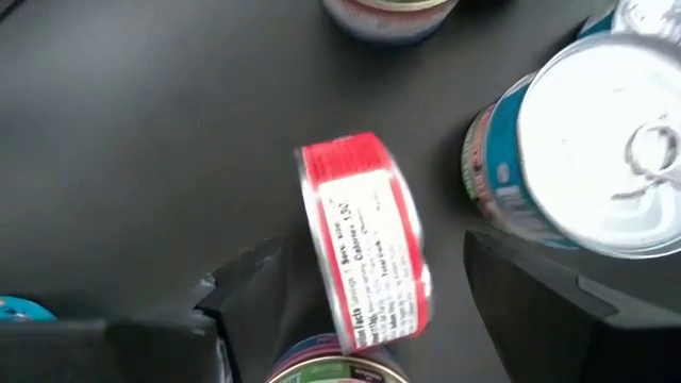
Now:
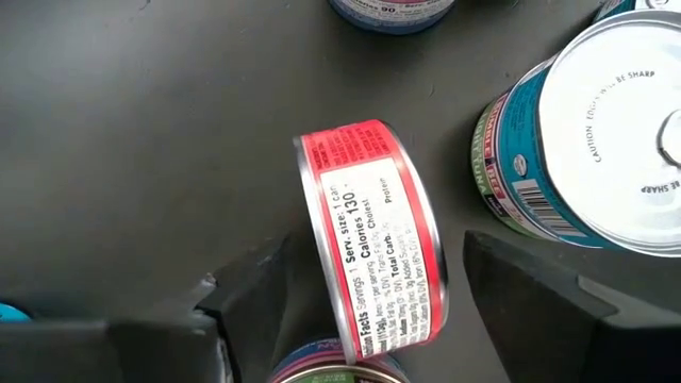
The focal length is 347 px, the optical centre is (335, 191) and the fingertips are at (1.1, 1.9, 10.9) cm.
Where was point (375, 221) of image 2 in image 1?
[367, 228]
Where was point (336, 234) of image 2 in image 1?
[332, 239]
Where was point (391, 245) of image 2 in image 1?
[381, 249]
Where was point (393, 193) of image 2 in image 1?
[383, 202]
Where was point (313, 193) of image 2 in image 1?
[311, 201]
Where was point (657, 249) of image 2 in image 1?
[626, 251]
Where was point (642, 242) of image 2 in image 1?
[613, 244]
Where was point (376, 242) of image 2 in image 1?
[368, 246]
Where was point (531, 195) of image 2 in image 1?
[512, 201]
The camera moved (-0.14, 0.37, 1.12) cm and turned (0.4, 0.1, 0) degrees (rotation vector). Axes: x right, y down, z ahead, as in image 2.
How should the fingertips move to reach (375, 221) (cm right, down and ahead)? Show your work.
Same point in image 1: (367, 228)
Lens distortion: small
With the camera's turn undone = (367, 228) rotated by (-0.4, -0.1, 0) degrees = (366, 230)
Disparity in x = 366 - 375 = -9 px, too small to triangulate
Depth ~ 9.6 cm
Right of the camera = (x - centre x) * depth / focal length = (375 - 335) * 9.6 / 347 = 1.1 cm
Down from the camera = (y - centre y) * depth / focal length = (221 - 191) * 9.6 / 347 = 0.8 cm
From the fingertips = (right, down, depth) - fingertips = (1.1, 0.8, 9.6) - (1.1, 1.9, 10.9) = (0.0, -1.1, -1.3) cm
Would the fingertips close on that exact spot? maybe
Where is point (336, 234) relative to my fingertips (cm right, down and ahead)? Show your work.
Same point in image 1: (332, 239)
Lens distortion: small
With the camera's turn undone = (332, 239) rotated by (-0.4, -0.1, 0) degrees = (331, 241)
Disparity in y = 241 - 234 = 7 px, too small to triangulate
Depth ~ 9.3 cm
Right of the camera = (x - centre x) * depth / focal length = (336 - 335) * 9.3 / 347 = 0.0 cm
Down from the camera = (y - centre y) * depth / focal length = (234 - 191) * 9.3 / 347 = 1.2 cm
From the fingertips = (right, down, depth) - fingertips = (0.0, 1.2, 9.3) - (1.1, 1.9, 10.9) = (-1.1, -0.7, -1.6) cm
Would the fingertips close on that exact spot? maybe
